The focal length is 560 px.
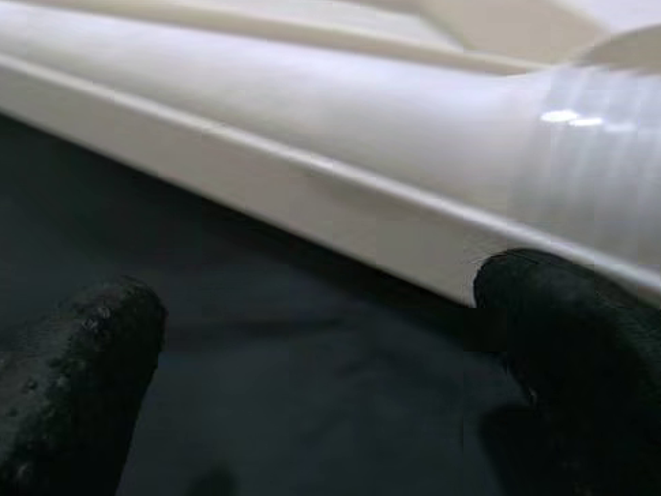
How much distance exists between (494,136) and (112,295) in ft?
0.25

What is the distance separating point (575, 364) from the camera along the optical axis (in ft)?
0.26

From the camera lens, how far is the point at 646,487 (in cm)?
6.5

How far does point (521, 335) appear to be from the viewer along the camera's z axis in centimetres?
9.1

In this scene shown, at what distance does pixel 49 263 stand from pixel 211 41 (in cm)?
9.9

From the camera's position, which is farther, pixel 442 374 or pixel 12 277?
pixel 12 277

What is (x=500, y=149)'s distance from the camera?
0.11 m

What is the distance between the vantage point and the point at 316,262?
0.529ft

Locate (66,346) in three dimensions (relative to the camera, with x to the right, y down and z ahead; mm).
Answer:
(-34, 13, 69)

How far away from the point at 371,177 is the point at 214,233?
69 mm

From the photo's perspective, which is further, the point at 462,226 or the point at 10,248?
the point at 10,248

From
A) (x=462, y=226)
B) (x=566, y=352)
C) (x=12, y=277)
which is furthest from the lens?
(x=12, y=277)

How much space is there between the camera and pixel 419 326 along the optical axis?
0.14 m

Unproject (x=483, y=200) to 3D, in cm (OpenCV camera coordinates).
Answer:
(3.0, -0.9, 11.2)

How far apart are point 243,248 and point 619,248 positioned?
4.12 inches

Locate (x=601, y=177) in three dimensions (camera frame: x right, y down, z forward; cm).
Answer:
(4.6, -1.2, 9.6)

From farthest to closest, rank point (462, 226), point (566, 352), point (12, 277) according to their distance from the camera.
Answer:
point (12, 277) → point (462, 226) → point (566, 352)

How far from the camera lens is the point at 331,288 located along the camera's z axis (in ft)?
0.51

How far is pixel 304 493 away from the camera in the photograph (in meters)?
0.13

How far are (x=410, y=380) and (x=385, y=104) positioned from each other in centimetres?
6.6

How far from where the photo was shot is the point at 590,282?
8.7cm
